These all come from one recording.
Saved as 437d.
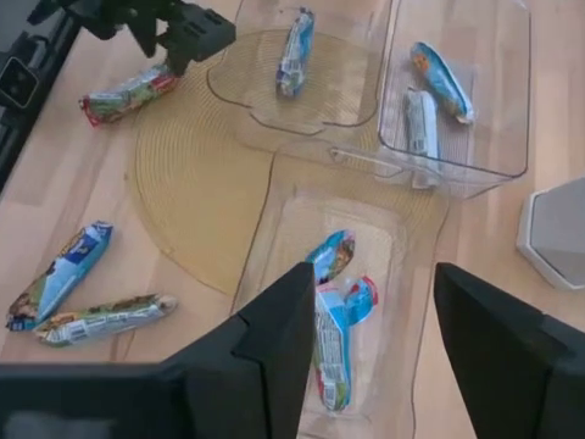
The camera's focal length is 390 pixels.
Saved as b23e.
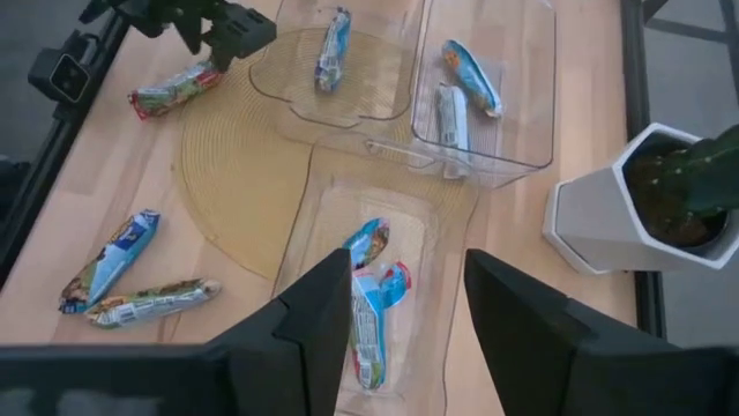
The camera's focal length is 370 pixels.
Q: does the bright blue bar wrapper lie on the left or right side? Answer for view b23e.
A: left
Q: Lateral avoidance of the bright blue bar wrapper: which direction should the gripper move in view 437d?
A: right
